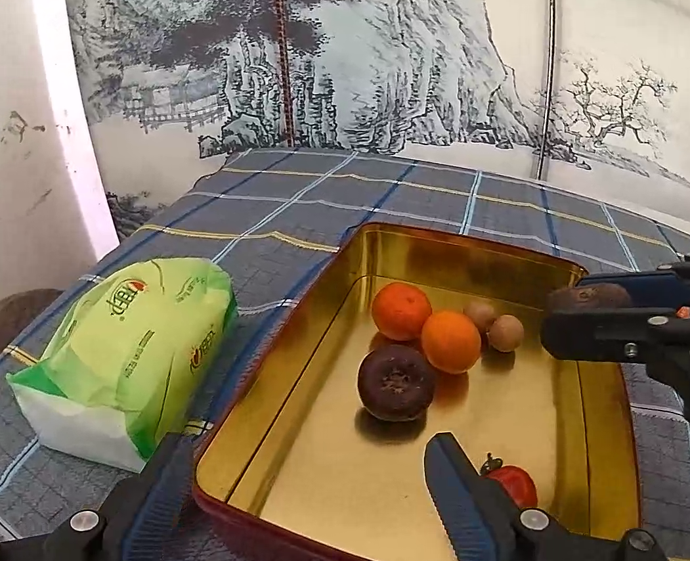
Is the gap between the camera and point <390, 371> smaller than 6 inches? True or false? false
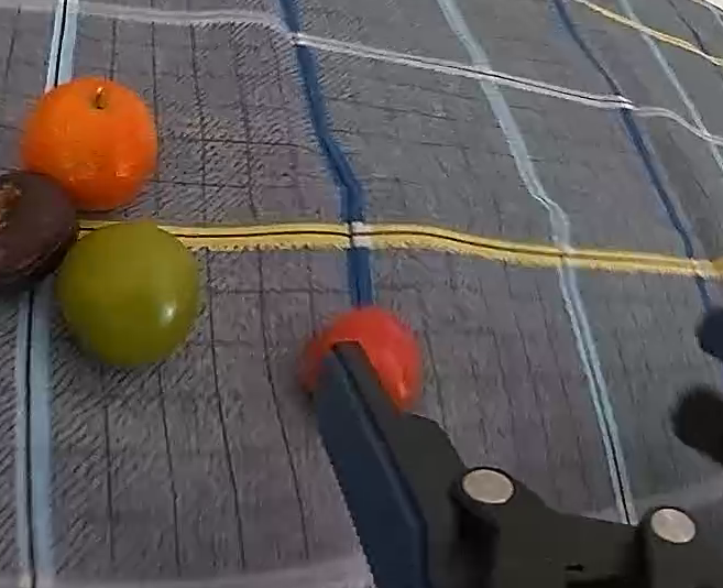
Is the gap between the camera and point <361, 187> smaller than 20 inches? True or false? true
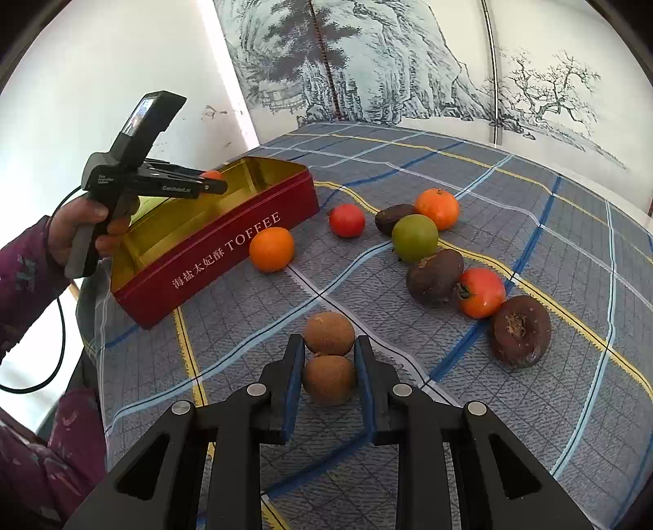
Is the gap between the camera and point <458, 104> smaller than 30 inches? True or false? true
